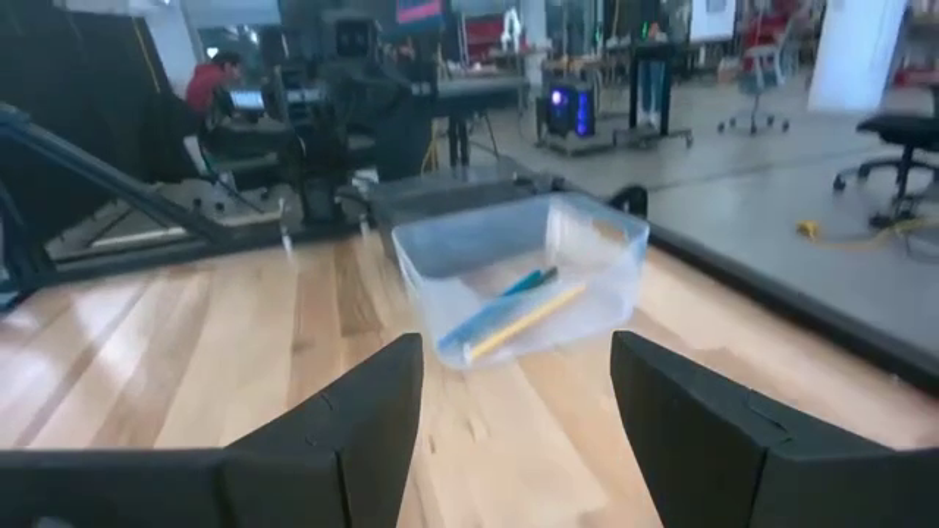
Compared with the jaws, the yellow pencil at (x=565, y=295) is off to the right.
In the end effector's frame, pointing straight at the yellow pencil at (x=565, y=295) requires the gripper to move down.
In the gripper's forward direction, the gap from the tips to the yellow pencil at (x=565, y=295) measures 10 inches.
